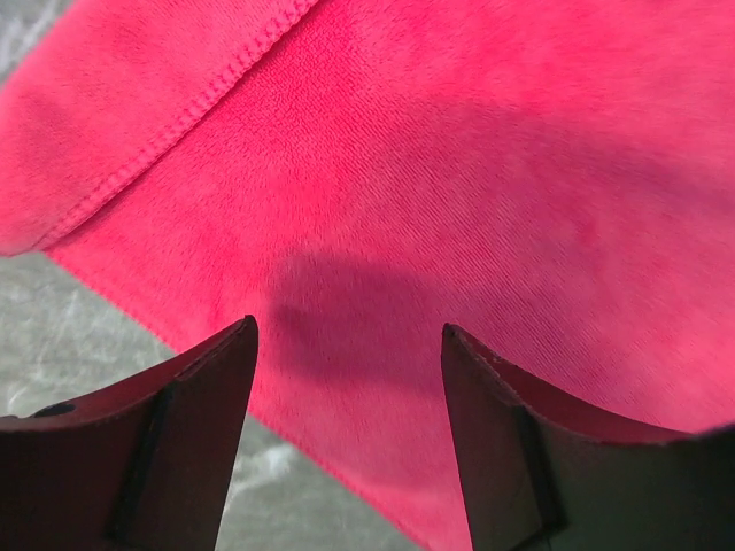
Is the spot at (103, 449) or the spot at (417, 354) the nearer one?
the spot at (103, 449)
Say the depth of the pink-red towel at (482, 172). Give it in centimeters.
14.9 centimetres
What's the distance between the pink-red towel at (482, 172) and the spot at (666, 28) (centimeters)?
6.9 centimetres
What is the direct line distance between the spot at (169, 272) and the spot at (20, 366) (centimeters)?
8.0 centimetres
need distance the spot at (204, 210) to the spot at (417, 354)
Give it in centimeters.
9.1 centimetres
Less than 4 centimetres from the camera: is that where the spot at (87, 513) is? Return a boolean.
false
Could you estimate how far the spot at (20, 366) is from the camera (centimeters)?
17.9 centimetres
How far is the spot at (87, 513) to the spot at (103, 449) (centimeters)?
0.9 centimetres
